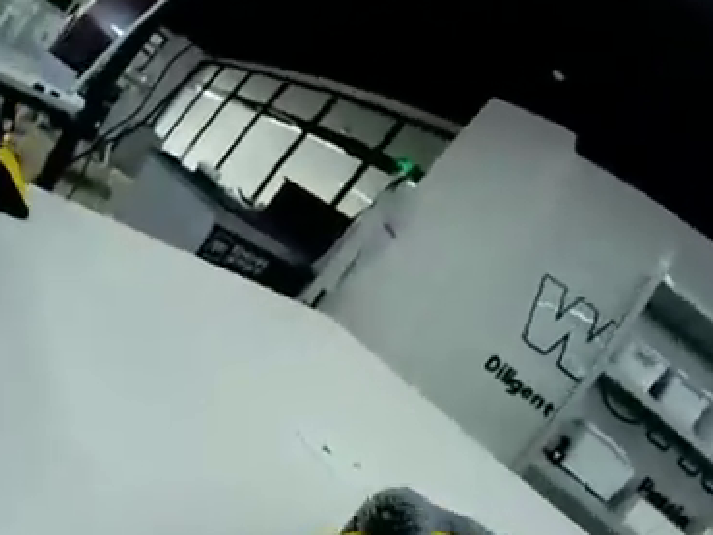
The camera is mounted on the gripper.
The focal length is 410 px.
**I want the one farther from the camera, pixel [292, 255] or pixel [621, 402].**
Of pixel [292, 255] and pixel [621, 402], the camera is farther from pixel [292, 255].

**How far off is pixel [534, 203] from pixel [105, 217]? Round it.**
The segment joining pixel [105, 217] and pixel [534, 203] has a length of 2.6 meters.

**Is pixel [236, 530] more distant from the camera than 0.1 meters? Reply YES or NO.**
YES.

